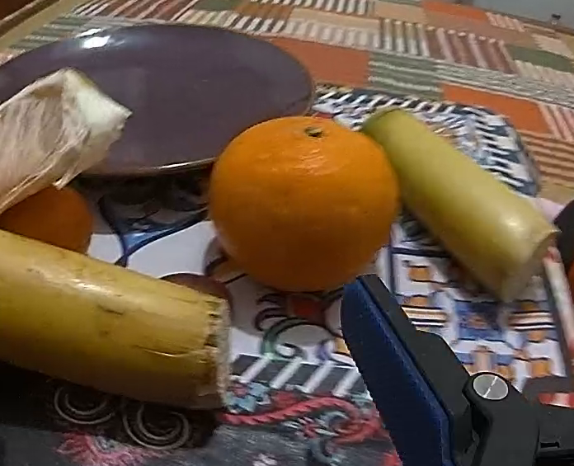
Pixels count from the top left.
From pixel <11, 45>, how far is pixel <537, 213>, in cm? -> 94.3
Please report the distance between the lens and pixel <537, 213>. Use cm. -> 18.0
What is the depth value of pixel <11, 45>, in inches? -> 32.0
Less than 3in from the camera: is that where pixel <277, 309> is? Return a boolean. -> false
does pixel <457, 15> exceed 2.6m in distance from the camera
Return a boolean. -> false
